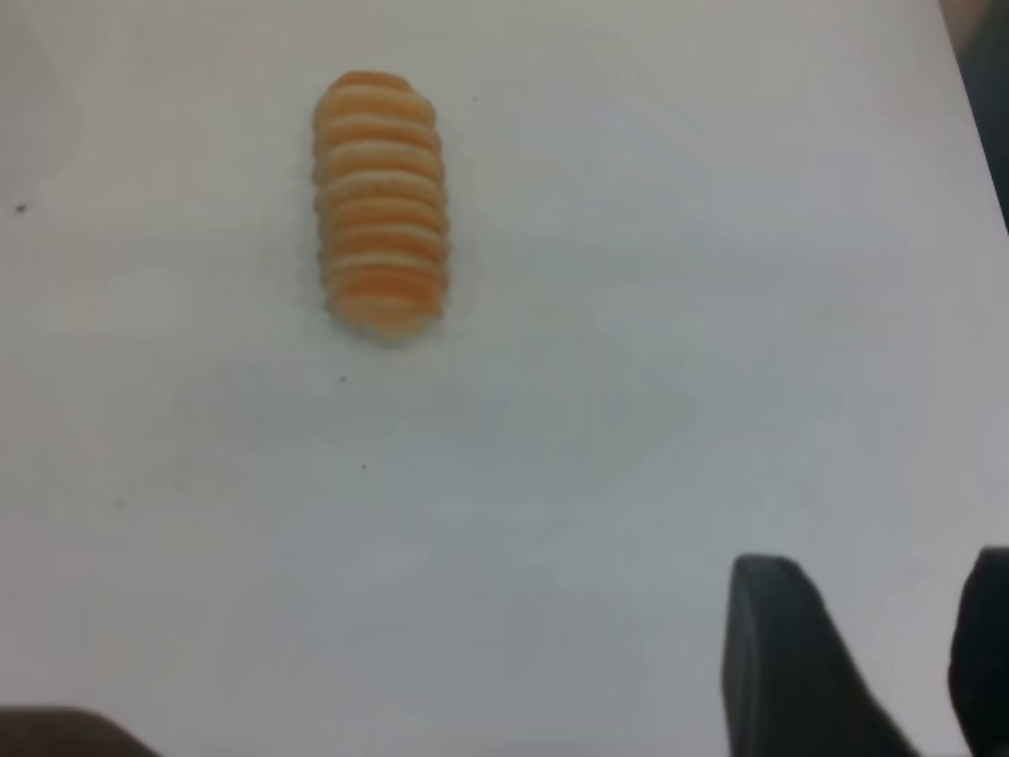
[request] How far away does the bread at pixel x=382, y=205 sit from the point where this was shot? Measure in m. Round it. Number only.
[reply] 0.45
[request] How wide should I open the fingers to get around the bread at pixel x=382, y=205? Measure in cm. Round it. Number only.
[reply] 6
